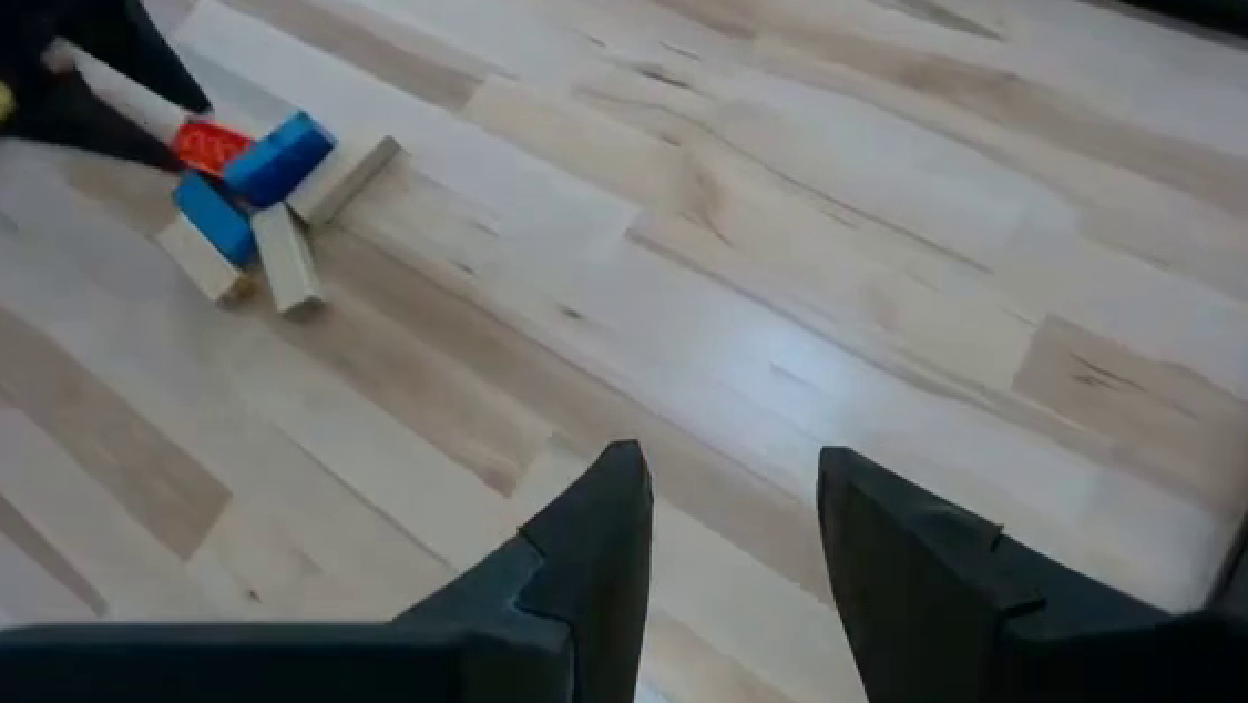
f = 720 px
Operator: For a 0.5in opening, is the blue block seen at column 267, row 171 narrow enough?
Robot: No.
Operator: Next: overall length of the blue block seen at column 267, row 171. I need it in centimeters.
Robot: Approximately 6.5cm.
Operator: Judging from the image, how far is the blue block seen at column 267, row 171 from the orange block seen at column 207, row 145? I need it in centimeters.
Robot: Around 6.8cm.
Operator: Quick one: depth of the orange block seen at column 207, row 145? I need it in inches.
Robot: Depth: 18.8in.
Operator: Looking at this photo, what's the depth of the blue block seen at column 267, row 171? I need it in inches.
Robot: 17.7in or so.
